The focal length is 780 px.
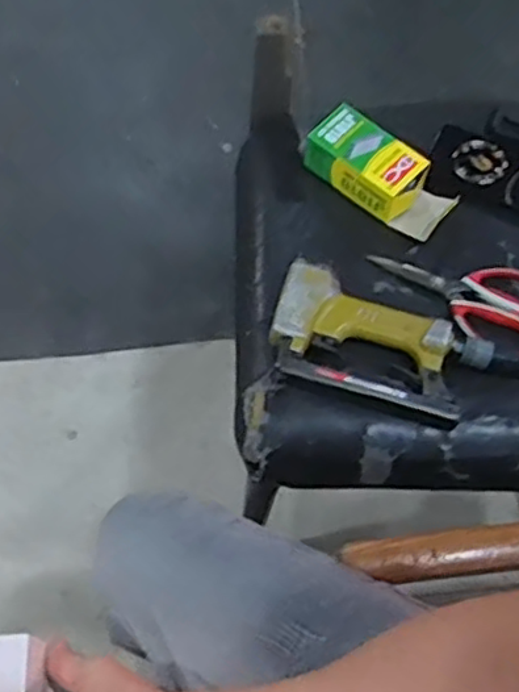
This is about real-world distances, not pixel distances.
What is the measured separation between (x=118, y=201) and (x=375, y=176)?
0.789m

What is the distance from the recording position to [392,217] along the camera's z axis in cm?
84.4

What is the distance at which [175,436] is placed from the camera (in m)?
1.167

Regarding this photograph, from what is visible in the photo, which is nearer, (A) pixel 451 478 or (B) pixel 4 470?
(A) pixel 451 478

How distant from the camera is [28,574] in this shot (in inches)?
43.49

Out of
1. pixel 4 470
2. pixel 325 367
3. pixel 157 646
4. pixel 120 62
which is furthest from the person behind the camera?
pixel 120 62

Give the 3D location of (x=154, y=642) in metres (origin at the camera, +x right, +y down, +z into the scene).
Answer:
(-0.082, 0.230, 0.604)

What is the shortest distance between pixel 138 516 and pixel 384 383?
0.257 m

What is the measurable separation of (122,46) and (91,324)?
584 mm

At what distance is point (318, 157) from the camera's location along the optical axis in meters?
0.856

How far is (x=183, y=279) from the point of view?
1.361 m

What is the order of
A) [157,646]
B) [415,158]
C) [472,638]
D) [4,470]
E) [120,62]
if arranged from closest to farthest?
[472,638], [157,646], [415,158], [4,470], [120,62]

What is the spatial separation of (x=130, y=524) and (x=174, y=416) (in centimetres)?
52.0

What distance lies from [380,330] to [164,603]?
0.327m

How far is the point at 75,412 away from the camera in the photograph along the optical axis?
3.997ft

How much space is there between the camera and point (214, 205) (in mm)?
1363

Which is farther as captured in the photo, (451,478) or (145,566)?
(451,478)

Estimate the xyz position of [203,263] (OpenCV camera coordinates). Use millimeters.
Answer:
(-97, -141, 1340)

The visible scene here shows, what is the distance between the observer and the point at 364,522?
111.8 cm

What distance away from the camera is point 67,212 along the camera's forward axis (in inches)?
59.41

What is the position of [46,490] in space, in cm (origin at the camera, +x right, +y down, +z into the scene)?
(-32.1, 21.7, 116.9)

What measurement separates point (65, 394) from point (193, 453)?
0.788 ft

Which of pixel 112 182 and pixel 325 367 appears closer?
pixel 325 367
